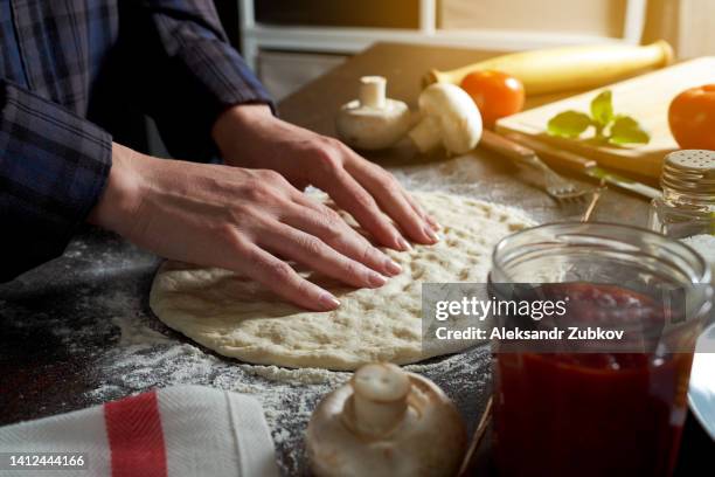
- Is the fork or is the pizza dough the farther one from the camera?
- the fork
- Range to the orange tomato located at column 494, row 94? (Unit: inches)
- 43.6 inches
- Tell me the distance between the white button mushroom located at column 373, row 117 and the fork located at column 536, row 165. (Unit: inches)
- 5.7 inches
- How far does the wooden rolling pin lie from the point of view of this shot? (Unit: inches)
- 47.2 inches
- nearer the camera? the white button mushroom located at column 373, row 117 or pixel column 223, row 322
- pixel column 223, row 322
